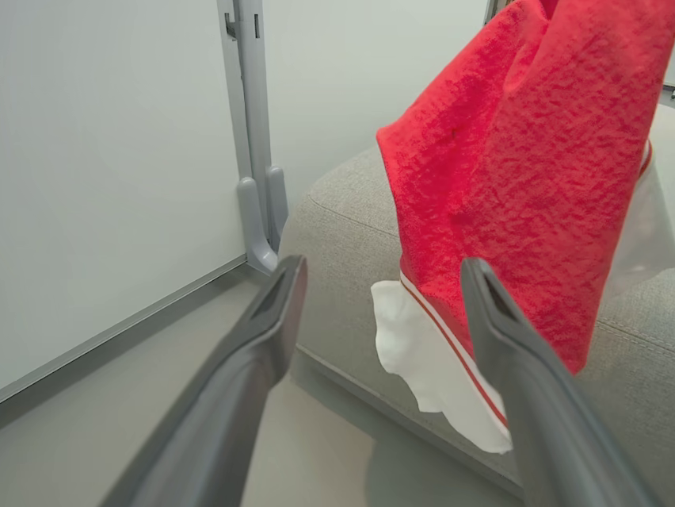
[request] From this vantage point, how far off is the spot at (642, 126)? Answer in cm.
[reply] 14.9 cm
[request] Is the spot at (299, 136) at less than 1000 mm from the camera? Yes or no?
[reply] yes
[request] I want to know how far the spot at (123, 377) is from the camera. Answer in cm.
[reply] 60.5 cm
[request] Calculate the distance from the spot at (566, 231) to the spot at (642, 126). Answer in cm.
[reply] 5.3 cm
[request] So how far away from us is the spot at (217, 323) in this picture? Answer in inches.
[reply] 27.9 in
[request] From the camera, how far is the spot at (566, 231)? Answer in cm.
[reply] 16.9 cm
